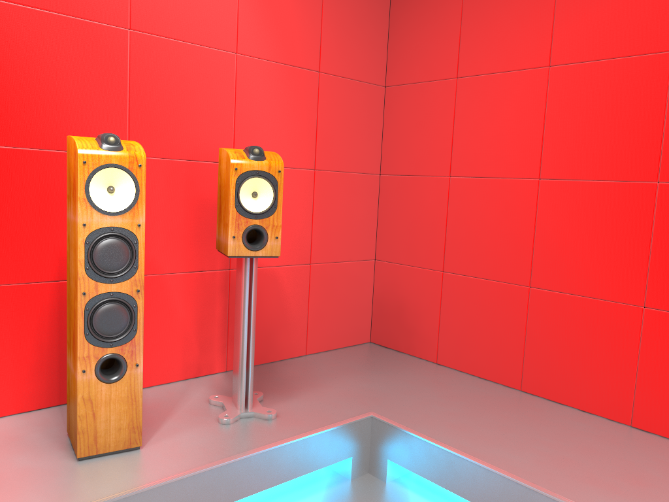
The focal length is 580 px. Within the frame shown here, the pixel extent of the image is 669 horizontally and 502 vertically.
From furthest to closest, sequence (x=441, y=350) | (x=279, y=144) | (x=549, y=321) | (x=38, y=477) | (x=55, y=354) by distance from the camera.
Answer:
(x=441, y=350), (x=279, y=144), (x=549, y=321), (x=55, y=354), (x=38, y=477)

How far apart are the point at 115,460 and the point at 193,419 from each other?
39 centimetres

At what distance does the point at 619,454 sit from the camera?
2.12 meters

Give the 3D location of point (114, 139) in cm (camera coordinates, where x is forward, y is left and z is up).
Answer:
(181, 69, 35)

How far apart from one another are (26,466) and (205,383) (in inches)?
35.8

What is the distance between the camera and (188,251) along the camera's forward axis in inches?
102

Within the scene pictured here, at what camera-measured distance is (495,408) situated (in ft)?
8.25

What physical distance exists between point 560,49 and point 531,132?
1.22 ft

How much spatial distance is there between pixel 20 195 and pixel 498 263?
82.0 inches

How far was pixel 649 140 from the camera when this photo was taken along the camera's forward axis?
2294mm

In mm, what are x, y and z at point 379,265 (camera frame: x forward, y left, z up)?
(3407, -263, -86)

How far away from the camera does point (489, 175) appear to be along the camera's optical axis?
2.83 meters

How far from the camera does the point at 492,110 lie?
2.81 metres

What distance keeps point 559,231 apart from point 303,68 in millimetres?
1463

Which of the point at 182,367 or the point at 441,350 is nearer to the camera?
the point at 182,367

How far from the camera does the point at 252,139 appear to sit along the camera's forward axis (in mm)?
2760

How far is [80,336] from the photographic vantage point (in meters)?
1.82

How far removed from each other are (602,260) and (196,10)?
6.66 feet

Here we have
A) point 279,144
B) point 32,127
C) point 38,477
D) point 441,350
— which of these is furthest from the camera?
point 441,350

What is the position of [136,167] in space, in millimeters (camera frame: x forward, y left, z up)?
(1847, 630, 266)

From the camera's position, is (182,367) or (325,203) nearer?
(182,367)

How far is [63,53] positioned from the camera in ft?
7.09

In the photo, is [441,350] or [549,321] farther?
[441,350]
